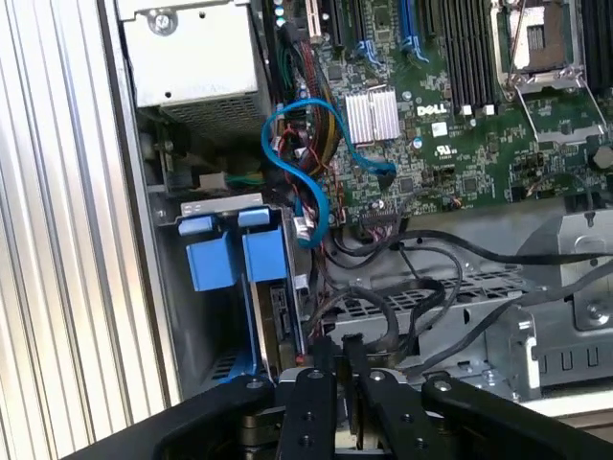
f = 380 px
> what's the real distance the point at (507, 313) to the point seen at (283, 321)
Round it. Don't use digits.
Fourteen centimetres.
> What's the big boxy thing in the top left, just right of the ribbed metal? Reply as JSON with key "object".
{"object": "metal box, likely a power supply"}
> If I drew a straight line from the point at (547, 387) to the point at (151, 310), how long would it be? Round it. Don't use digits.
Twenty-eight centimetres.
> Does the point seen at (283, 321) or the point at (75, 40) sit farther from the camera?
The point at (75, 40).
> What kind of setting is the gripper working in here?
inside an open computer case
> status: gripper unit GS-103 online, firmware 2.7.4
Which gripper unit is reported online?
GS-103
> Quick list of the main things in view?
circuit board, cables, metal box, blue plastic parts, heatsink, gripper, ribbed metal panel
